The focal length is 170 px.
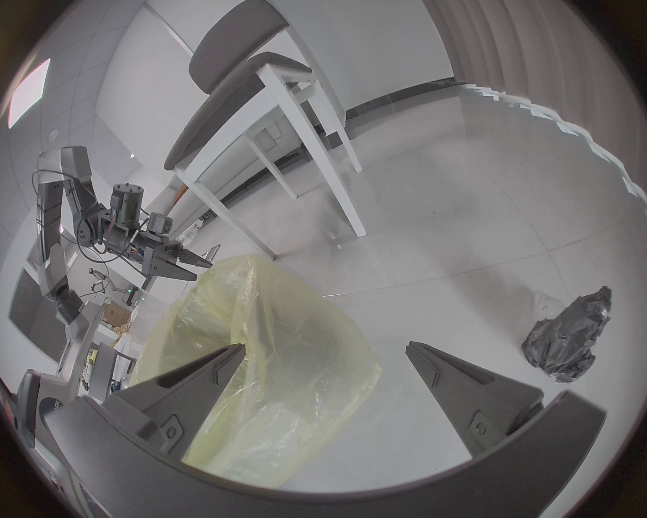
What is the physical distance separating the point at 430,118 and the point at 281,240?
3.395 feet

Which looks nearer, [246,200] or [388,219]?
[388,219]

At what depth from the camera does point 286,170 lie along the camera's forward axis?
1.258m

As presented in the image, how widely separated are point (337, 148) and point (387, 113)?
0.596 meters

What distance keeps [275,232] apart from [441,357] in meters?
0.730

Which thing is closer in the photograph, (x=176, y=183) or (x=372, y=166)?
(x=372, y=166)

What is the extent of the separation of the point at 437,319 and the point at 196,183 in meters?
0.627

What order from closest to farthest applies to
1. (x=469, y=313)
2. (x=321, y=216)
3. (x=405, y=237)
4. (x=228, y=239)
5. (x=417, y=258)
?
(x=469, y=313), (x=417, y=258), (x=405, y=237), (x=321, y=216), (x=228, y=239)

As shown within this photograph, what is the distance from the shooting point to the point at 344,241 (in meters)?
0.480

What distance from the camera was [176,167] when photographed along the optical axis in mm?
325

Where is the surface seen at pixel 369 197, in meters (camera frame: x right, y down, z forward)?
(0.152, -0.200, 0.536)

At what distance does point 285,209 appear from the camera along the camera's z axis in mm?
806

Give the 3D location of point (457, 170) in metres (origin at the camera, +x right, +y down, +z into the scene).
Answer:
(0.407, -0.270, 0.407)

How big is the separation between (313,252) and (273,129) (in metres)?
0.920

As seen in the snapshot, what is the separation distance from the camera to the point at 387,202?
481mm

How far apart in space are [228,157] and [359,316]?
133.8 cm

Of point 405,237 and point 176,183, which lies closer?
point 405,237

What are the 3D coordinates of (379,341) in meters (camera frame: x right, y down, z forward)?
(0.101, 0.145, 0.285)

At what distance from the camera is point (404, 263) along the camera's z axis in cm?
34.7

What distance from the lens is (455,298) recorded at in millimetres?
254

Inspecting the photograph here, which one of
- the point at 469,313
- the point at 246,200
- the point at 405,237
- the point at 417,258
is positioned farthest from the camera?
the point at 246,200

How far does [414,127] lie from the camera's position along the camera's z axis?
70.1 cm

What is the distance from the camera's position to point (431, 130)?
2.002 feet
